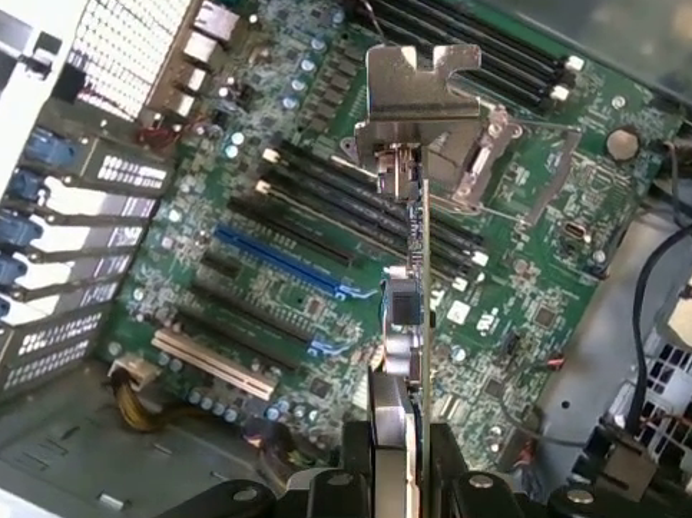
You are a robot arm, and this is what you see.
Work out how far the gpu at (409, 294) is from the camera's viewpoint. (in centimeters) about 14.6 cm
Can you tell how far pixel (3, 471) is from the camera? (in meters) about 0.250 m
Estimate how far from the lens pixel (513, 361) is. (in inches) about 14.6 in
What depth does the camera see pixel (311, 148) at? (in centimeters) about 37.1 cm
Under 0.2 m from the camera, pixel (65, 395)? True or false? false
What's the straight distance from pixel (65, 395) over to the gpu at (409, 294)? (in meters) about 0.272 m
